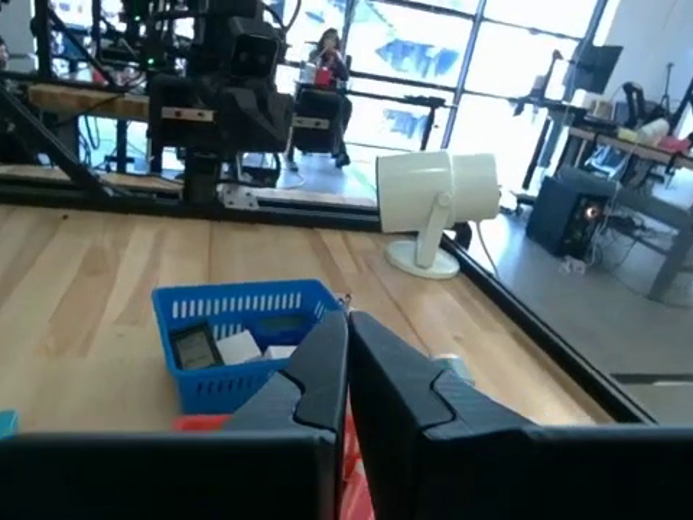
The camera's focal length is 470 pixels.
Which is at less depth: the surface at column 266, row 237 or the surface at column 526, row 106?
It looks like the surface at column 266, row 237 is nearer.
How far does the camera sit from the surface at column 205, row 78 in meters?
About 0.49 meters from the camera.
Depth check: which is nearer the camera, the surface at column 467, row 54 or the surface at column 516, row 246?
It looks like the surface at column 516, row 246 is nearer.
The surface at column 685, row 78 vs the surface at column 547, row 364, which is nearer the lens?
Looks like the surface at column 547, row 364.
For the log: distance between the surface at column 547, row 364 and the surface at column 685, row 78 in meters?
They're about 4.20 meters apart.
